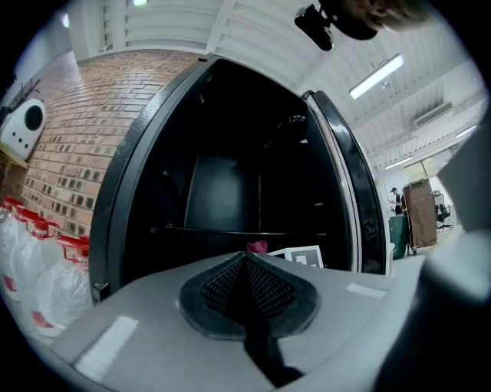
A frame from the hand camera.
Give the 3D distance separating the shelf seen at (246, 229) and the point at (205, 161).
12.2 in
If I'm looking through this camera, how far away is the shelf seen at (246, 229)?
17.1 in
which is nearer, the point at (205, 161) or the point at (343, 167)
the point at (343, 167)
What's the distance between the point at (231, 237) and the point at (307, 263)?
11.4 in
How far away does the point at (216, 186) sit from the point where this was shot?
17.0 in
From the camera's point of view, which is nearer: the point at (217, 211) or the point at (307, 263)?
the point at (307, 263)
